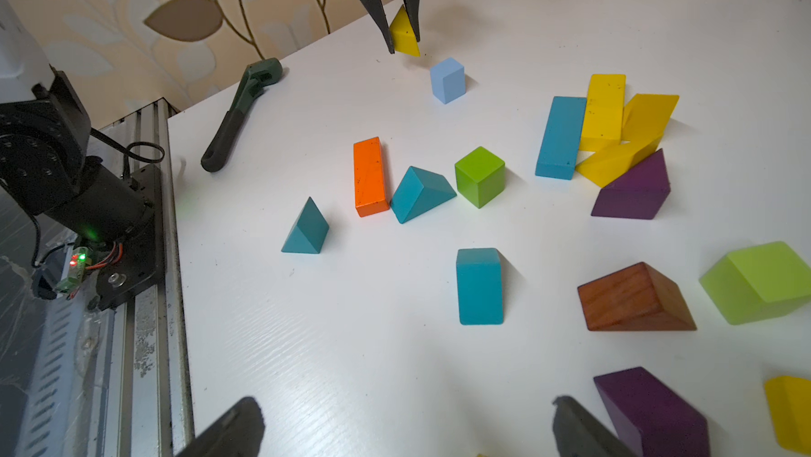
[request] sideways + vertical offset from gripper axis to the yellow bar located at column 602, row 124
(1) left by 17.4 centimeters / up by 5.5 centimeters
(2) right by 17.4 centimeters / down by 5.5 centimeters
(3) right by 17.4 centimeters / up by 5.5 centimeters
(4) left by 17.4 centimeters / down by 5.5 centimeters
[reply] 3
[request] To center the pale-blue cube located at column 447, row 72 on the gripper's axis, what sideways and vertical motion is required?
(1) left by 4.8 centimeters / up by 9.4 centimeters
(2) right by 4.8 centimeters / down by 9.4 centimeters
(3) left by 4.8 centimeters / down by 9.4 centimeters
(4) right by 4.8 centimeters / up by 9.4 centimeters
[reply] 4
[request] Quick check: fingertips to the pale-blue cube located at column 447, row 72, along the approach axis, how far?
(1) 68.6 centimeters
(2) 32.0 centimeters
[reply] 2
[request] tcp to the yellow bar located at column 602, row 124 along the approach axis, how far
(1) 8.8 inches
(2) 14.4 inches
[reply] 1
